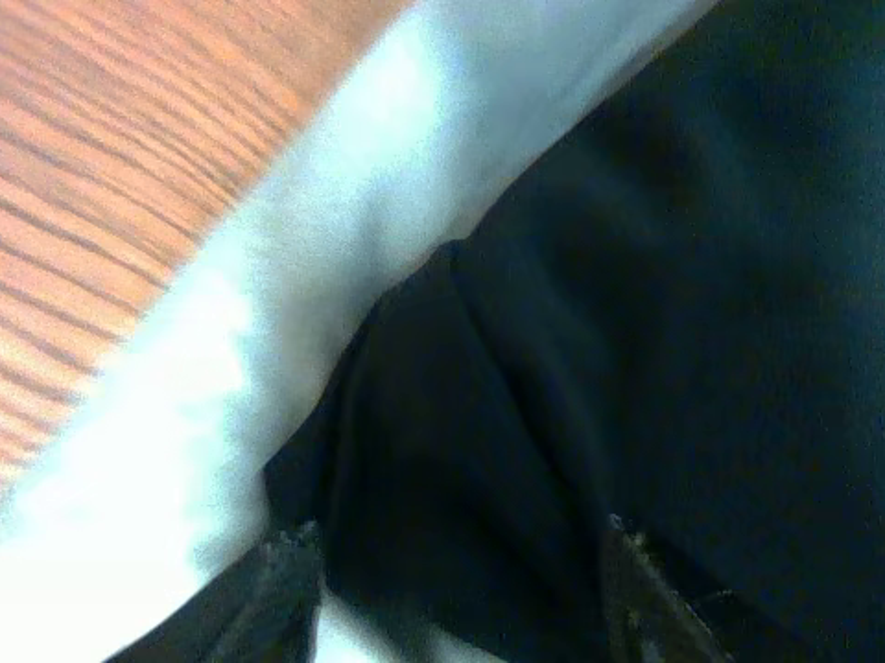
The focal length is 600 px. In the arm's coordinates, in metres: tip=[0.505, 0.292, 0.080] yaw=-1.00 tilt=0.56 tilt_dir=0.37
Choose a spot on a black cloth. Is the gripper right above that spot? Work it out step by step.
Black cloth: pixel (719, 347)
Where the gripper would land: (443, 506)
Gap right in the picture ≈ 0.061 m
Gap up in the picture ≈ 0.034 m
Picture right, in the arm's axes = (cos(yaw), sin(yaw)) = (cos(-1.00), sin(-1.00)) = (0.540, -0.841)
Picture up, in the arm's axes = (-sin(yaw), cos(yaw)) = (0.841, 0.540)
Move = gap right · picture right + gap up · picture up = 0.061 · (0.540, -0.841) + 0.034 · (0.841, 0.540) = (0.062, -0.033) m
Goal = tip + move = (0.505, 0.292) + (0.062, -0.033) = (0.567, 0.259) m
Length of the move = √(0.062² + (-0.033)²) = 0.070 m
Lined up (within 0.02 m)? 0.070 ≥ 0.02, so no
